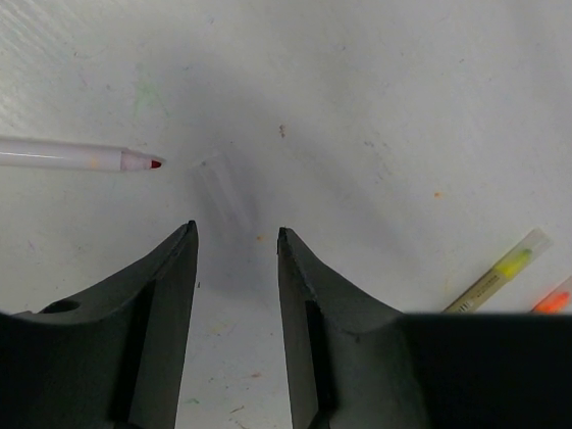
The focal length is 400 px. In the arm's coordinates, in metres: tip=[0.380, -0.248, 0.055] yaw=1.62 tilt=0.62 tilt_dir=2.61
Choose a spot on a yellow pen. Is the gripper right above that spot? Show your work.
Yellow pen: at (536, 242)
Going straight down, the gripper lands at: (208, 193)
Error right in the image ≈ 0.222 m
Error up in the image ≈ -0.060 m
Image right, in the arm's axes = (cos(yaw), sin(yaw)) = (cos(1.62), sin(1.62)) = (-0.049, 0.999)
Image up, in the arm's axes = (-sin(yaw), cos(yaw)) = (-0.999, -0.049)
Move = error right × image right + error up × image up = 0.222 × (-0.049, 0.999) + (-0.060) × (-0.999, -0.049) = (0.049, 0.225) m
Target = tip + move = (0.380, -0.248) + (0.049, 0.225) = (0.429, -0.023) m
Distance to move = √(0.049² + 0.225²) = 0.230 m
Lined up (within 0.02 m)? 0.230 ≥ 0.02, so no
